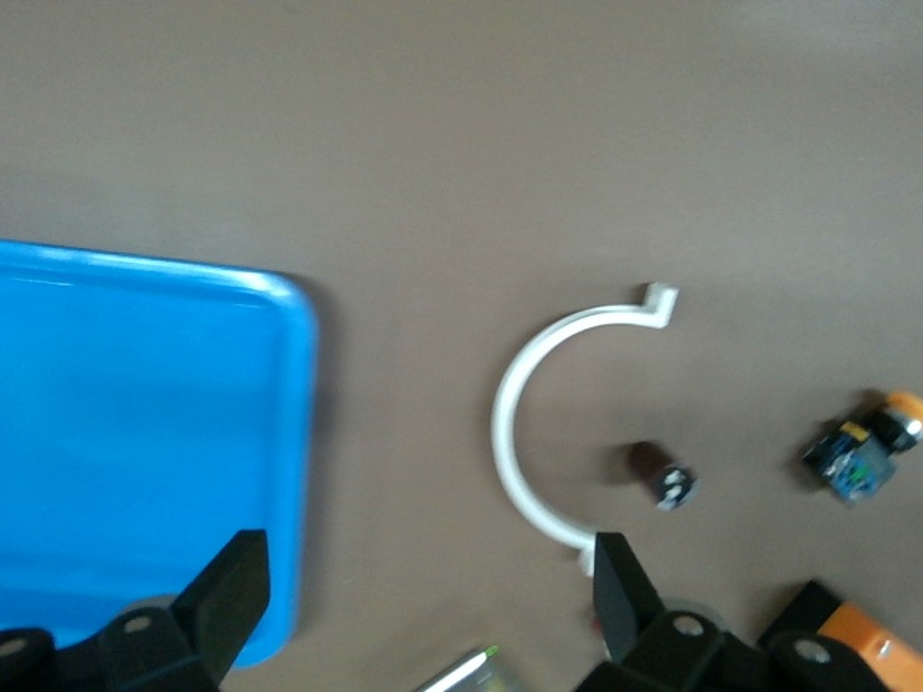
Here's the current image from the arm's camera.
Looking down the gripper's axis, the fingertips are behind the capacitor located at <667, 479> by seventeen centimetres.
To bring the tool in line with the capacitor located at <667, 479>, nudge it right.
